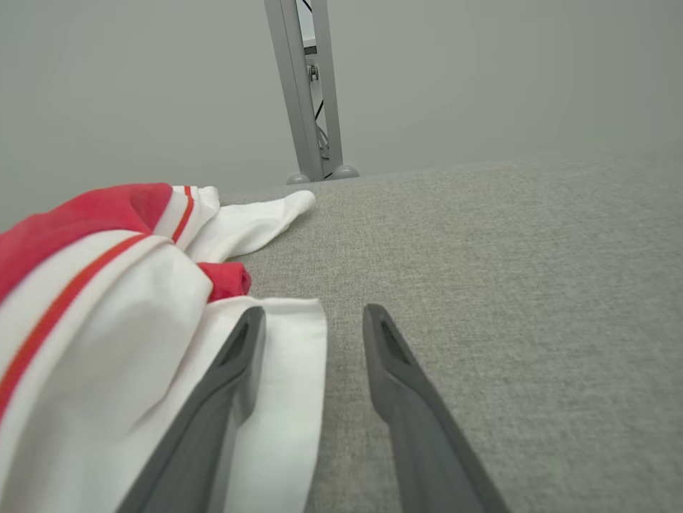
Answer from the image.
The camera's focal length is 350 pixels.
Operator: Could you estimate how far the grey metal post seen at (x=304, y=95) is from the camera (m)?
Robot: 0.453
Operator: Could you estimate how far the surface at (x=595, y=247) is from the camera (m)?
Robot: 0.186
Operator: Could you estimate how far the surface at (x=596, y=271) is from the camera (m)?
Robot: 0.173
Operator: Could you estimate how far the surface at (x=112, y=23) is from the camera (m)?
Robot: 0.384
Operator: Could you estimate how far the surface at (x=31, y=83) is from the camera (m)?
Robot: 0.419
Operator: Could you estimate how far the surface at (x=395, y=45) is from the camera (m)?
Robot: 0.421
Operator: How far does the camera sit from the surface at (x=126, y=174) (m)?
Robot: 0.509
